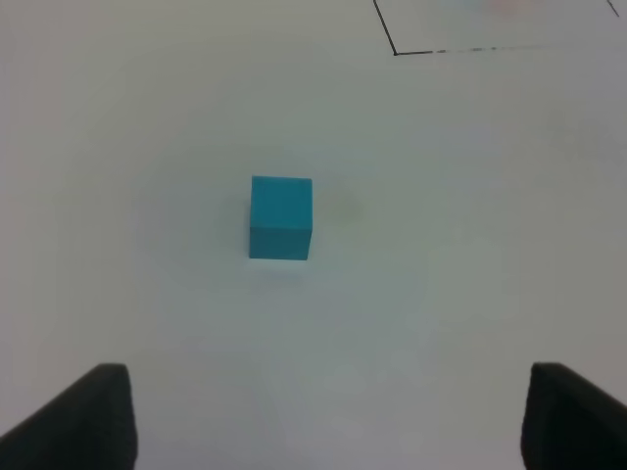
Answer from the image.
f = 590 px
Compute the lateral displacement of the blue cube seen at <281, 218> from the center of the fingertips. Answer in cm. Probably 2.5 cm to the left.
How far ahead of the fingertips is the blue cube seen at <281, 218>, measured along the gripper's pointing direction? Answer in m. It's 0.237 m.
